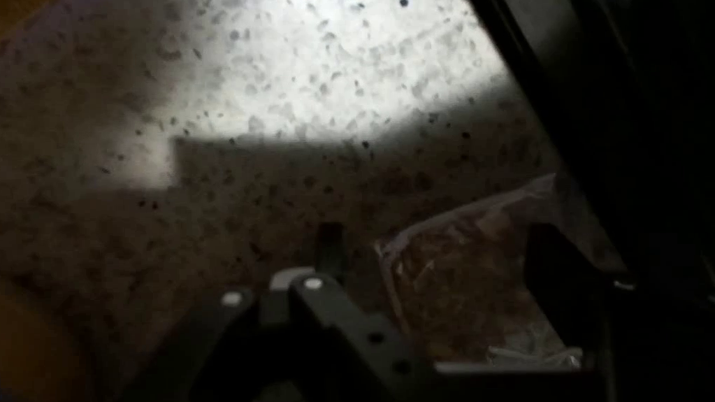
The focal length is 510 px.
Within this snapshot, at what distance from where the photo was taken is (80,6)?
0.451 feet

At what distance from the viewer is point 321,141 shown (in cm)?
16.0

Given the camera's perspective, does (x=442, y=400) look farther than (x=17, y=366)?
No

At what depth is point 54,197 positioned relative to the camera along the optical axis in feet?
0.50

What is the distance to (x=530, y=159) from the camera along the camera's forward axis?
0.572 feet

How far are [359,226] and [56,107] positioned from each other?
9.8 centimetres

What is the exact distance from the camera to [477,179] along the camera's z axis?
0.17m

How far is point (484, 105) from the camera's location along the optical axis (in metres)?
0.17

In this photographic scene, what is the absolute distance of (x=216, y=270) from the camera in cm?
16.7

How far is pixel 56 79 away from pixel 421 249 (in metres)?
0.12

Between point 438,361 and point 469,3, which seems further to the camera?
point 438,361

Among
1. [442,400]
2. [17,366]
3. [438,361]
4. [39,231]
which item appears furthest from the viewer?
[438,361]

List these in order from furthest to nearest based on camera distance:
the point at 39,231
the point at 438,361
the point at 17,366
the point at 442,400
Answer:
the point at 438,361
the point at 39,231
the point at 17,366
the point at 442,400

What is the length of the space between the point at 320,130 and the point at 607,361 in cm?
10.0

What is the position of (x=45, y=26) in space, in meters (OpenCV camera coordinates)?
(-0.086, -0.048, 0.138)

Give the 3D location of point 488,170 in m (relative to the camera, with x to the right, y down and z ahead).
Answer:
(0.044, -0.010, 0.173)

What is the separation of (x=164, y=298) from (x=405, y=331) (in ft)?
0.28

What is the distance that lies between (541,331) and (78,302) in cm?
16.3

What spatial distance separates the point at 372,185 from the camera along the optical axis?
0.17 metres

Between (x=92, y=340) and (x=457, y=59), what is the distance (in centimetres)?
14.9

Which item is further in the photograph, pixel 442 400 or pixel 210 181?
pixel 210 181

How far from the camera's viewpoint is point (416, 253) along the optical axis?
17.8cm

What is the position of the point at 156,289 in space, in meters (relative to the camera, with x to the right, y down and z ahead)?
(-0.066, 0.029, 0.166)
